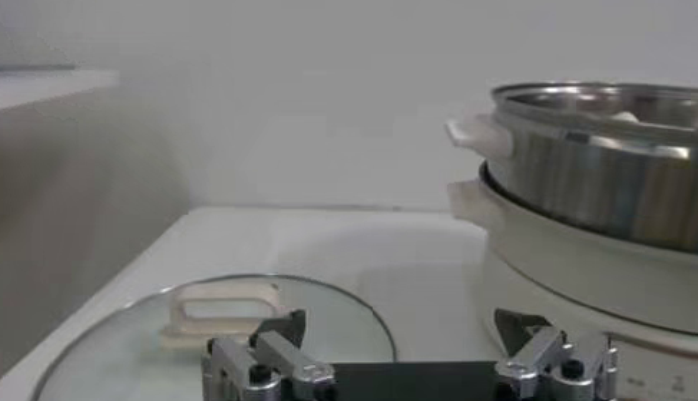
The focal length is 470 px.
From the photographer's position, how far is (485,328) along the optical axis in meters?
0.45

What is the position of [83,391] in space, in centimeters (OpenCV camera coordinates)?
(-20.8, 15.0, 37.6)

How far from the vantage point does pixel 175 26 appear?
2.324ft

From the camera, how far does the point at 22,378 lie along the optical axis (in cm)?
39.2

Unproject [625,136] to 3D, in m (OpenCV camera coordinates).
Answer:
(0.167, -0.038, 0.276)

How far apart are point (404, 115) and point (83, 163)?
531mm

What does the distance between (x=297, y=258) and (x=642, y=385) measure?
405 mm

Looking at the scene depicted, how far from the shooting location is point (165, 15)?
70.5 cm

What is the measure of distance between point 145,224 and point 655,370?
763 millimetres

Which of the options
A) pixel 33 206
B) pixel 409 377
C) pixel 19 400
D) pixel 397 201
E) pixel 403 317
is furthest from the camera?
pixel 33 206

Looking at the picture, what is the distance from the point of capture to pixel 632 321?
301 mm

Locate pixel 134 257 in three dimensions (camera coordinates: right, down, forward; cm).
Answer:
(-37.7, 10.0, 84.7)

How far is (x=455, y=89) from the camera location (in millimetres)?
695

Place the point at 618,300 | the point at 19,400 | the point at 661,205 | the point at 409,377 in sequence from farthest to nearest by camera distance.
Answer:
the point at 19,400 → the point at 618,300 → the point at 661,205 → the point at 409,377

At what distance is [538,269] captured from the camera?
344 millimetres

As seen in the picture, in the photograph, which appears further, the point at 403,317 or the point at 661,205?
the point at 403,317

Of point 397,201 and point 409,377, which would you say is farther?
point 397,201

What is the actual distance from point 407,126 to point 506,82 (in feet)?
0.52

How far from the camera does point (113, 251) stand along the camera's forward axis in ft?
2.78

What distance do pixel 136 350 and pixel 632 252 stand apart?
407 millimetres

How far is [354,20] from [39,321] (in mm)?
803

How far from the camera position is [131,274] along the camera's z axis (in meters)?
0.57

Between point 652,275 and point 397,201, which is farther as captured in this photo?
point 397,201
